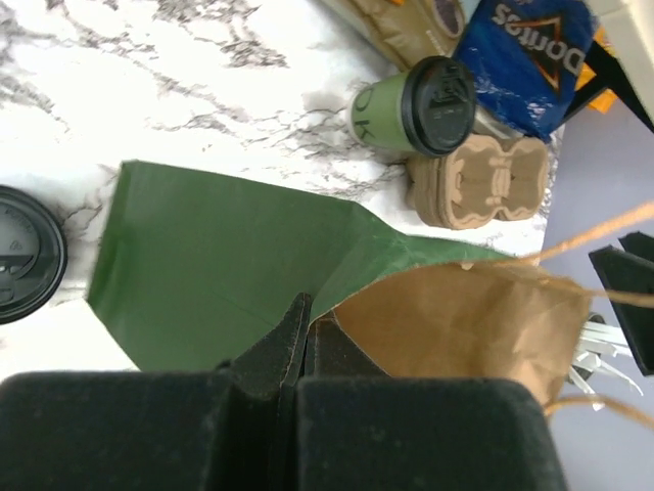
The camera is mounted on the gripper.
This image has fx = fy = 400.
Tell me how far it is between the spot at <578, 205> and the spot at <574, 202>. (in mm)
Approximately 10 mm.
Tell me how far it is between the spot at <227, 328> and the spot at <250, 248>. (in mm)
Approximately 40 mm.
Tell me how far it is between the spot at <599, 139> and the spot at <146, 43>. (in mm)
Approximately 721 mm.
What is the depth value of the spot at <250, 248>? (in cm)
18 cm.
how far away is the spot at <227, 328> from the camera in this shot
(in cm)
Maybe 19 cm.
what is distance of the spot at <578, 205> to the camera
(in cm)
The spot at <578, 205> sits about 72 cm away.
